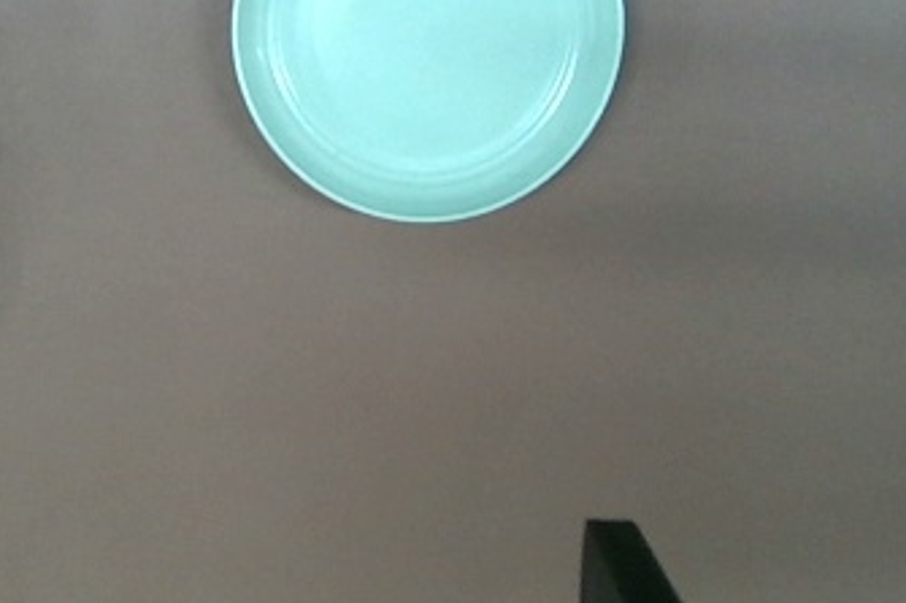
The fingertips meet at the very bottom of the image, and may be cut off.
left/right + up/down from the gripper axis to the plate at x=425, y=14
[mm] right by 54 millimeters, then up by 115 millimeters
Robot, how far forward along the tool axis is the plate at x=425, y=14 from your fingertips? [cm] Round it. 40 centimeters
